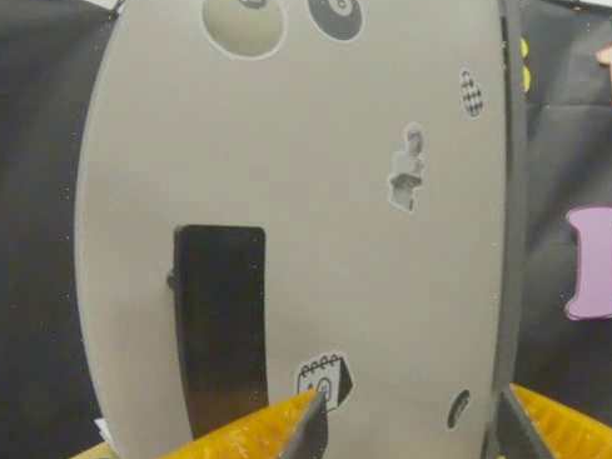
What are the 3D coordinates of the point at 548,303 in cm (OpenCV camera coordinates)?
(55.0, 19.9, 79.2)

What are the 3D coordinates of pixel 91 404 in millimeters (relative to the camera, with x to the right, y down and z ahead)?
(-691, 580, 975)

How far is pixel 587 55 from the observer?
29.45 inches

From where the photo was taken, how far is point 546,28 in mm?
797

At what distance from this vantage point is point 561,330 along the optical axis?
773 millimetres

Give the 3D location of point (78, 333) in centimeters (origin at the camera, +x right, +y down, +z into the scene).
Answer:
(-68.5, 32.8, 99.2)

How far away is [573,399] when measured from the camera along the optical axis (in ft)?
2.441

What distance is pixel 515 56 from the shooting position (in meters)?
0.382

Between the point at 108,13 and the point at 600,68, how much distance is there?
4.852 ft

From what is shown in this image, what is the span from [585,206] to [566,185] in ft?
0.242

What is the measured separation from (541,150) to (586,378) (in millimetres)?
658

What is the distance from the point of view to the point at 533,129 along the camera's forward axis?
2.690 feet

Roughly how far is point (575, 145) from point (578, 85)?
19.0cm

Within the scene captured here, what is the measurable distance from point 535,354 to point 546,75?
0.802 m

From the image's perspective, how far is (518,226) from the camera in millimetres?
379

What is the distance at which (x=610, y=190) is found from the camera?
2.400 ft

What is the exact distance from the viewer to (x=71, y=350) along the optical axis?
38.20 inches
